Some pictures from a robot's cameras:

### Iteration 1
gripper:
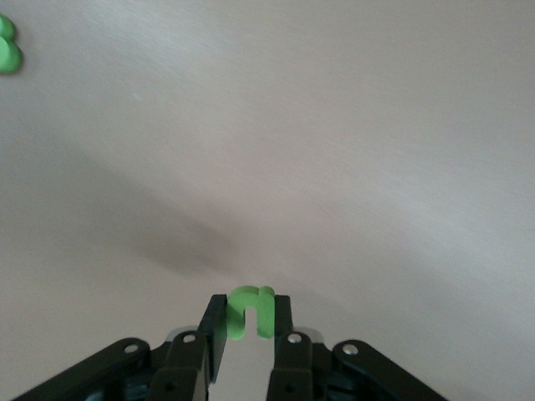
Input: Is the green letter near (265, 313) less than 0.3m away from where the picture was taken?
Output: yes

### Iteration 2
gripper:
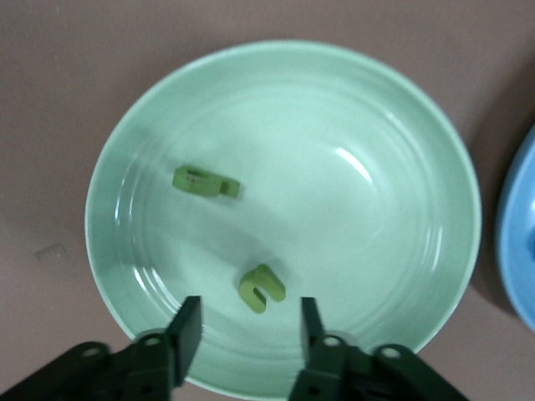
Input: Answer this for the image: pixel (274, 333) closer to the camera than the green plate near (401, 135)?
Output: no
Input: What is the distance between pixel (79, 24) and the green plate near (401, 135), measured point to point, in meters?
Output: 0.165m
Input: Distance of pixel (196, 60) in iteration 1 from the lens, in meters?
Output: 0.185m

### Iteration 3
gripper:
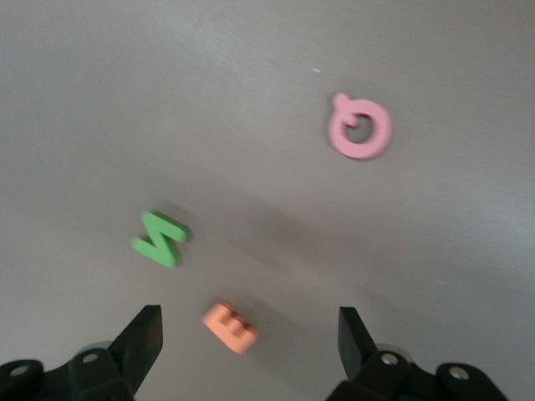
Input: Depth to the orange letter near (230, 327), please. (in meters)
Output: 0.218m
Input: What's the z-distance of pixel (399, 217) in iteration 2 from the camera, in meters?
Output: 0.178m

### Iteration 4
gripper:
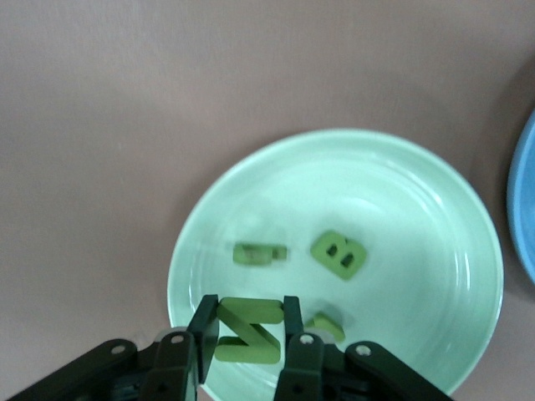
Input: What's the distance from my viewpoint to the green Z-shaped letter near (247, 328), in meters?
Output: 0.154m
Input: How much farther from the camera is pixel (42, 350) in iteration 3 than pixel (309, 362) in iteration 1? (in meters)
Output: 0.154m
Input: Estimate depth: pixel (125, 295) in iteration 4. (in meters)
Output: 0.214m
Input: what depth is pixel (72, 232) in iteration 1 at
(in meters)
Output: 0.203m
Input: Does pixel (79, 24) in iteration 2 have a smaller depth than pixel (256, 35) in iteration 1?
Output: yes
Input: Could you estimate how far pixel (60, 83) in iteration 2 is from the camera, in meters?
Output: 0.163m
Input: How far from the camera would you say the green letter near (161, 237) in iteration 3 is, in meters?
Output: 0.216m
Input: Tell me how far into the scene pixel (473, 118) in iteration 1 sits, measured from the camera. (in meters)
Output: 0.193m
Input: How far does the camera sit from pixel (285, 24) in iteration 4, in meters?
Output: 0.184m
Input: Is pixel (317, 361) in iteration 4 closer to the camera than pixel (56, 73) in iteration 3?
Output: yes
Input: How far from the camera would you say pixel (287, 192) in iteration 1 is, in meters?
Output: 0.200m
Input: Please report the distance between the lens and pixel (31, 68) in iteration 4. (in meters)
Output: 0.186m
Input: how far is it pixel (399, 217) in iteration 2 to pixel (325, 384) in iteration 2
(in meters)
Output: 0.114m
